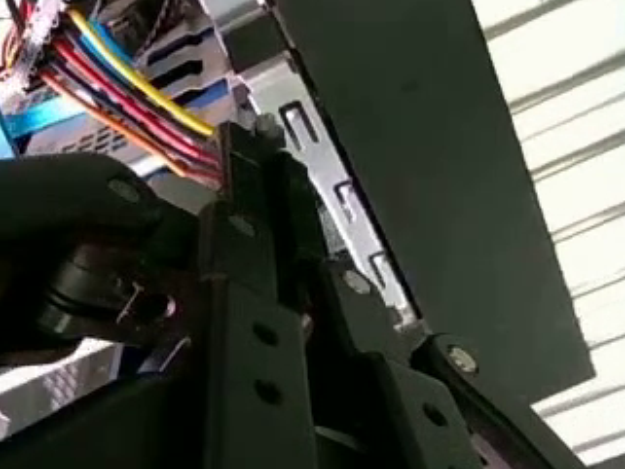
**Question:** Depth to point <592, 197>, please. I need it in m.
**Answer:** 0.404 m

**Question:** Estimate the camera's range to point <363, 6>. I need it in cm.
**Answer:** 15.6 cm

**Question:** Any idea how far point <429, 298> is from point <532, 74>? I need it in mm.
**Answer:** 202 mm

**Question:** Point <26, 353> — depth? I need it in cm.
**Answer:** 10.9 cm

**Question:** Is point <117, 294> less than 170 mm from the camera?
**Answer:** Yep

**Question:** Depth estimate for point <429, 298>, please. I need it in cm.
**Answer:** 19.7 cm

